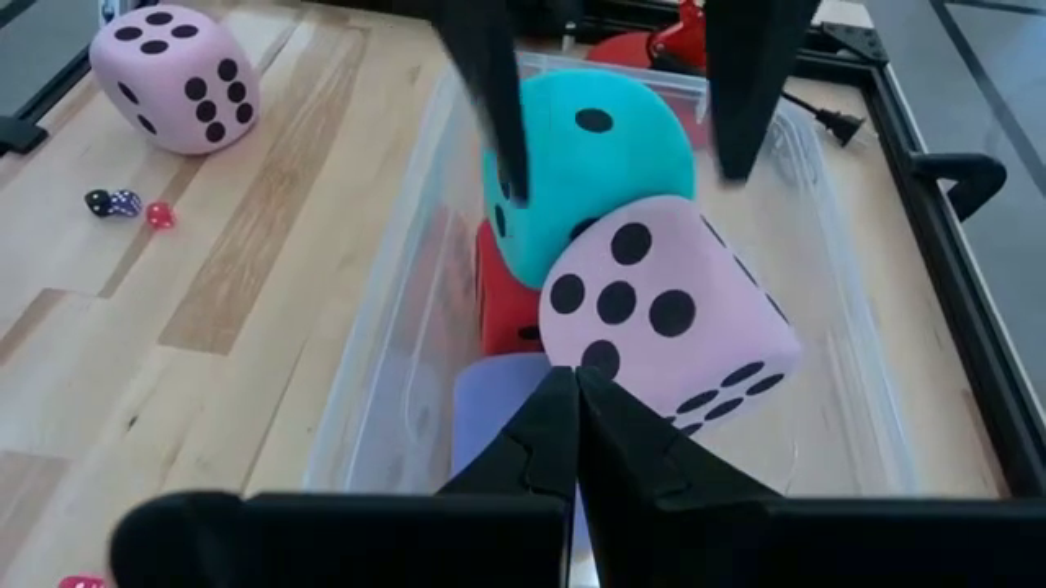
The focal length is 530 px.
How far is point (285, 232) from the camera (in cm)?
38.5
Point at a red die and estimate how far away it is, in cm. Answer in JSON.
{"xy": [507, 301], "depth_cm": 27.0}
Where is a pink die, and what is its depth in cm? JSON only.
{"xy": [169, 62], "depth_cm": 35.7}
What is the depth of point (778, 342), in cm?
18.0
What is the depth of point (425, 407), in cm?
32.3
